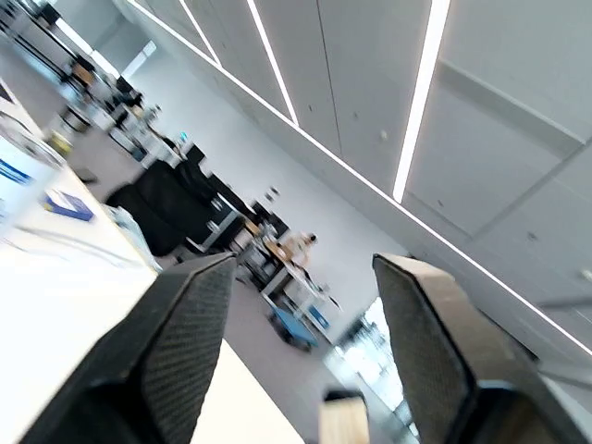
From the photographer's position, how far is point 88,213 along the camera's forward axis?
2.259ft

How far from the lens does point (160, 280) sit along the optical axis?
2.82 inches

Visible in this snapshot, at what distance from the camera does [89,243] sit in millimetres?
622

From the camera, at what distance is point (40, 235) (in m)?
0.52

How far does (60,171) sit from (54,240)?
0.738ft

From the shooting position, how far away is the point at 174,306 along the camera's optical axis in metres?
0.06

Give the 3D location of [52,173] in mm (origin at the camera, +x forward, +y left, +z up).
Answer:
(384, 344, 94)

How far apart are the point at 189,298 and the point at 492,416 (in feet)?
0.22

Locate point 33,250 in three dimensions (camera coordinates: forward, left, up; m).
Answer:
(0.479, 0.461, -0.015)

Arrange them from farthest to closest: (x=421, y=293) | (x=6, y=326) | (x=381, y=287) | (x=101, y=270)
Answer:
(x=101, y=270), (x=6, y=326), (x=381, y=287), (x=421, y=293)

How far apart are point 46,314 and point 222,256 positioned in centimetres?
46.6

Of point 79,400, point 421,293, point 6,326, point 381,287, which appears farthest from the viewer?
point 6,326

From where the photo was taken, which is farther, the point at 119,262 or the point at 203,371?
the point at 119,262

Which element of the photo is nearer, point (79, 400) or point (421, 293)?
point (79, 400)

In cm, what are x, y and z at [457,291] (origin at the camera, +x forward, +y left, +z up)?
(6.6, -3.6, -1.2)

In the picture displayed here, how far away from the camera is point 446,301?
0.06m

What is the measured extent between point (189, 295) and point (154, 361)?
17mm

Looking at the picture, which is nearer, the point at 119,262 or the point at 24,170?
the point at 24,170

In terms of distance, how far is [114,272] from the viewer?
0.61 m

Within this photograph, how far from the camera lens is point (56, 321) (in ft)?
1.32

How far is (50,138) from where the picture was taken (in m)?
0.66

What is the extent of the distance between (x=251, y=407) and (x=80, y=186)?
772 mm

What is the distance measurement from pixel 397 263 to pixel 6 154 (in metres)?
0.49
